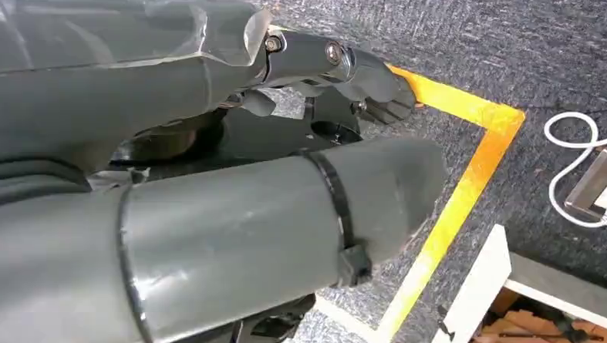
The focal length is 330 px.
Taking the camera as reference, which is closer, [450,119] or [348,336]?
[450,119]

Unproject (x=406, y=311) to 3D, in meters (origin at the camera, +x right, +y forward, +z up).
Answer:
(0.250, 0.779, -0.340)

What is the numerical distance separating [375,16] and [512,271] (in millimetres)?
513

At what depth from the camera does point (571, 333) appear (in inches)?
20.46

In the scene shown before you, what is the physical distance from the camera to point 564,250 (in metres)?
0.571

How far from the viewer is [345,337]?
900 millimetres

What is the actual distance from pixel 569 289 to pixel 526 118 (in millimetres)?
295

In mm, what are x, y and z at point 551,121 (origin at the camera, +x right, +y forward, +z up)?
(411, 527, 83)

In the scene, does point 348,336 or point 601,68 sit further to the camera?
point 348,336

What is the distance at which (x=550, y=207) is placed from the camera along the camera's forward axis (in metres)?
0.563

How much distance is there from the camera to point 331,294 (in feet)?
2.875

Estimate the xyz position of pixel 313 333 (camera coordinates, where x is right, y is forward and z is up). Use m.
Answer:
(0.030, 0.953, -0.475)

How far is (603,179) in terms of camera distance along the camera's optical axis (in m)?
0.512

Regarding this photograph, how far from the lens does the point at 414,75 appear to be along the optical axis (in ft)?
1.989

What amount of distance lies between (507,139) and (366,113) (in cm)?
25.7

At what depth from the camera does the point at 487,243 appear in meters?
0.626

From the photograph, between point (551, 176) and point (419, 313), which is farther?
point (419, 313)

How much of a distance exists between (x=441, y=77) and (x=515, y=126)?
15.2cm

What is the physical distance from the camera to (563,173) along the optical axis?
1.760 ft

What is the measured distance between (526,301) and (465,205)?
0.207m

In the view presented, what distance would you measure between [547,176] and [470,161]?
0.411 feet
